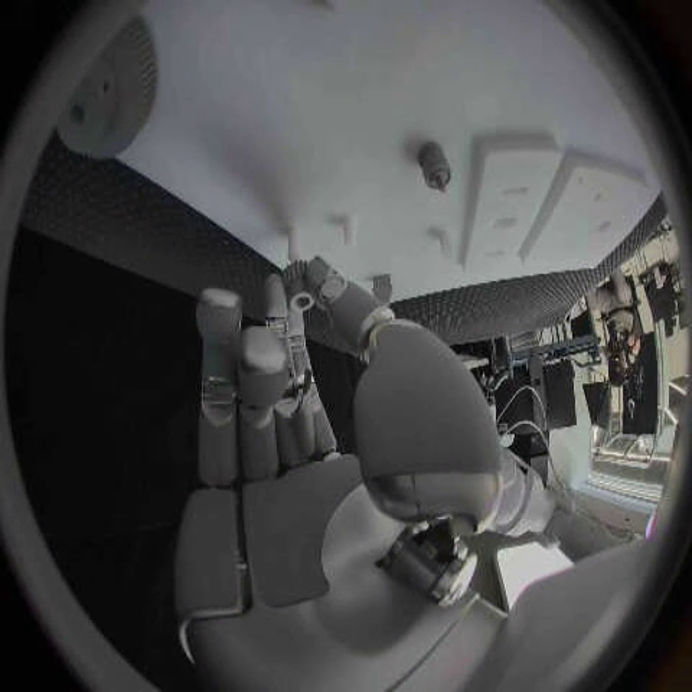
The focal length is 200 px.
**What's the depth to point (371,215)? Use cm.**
11.8 cm.

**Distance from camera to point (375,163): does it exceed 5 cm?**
Yes.

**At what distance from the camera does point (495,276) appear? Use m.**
0.180 m.

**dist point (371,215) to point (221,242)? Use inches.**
4.6 in.

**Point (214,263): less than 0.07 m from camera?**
No.

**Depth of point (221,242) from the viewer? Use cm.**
13.1 cm.

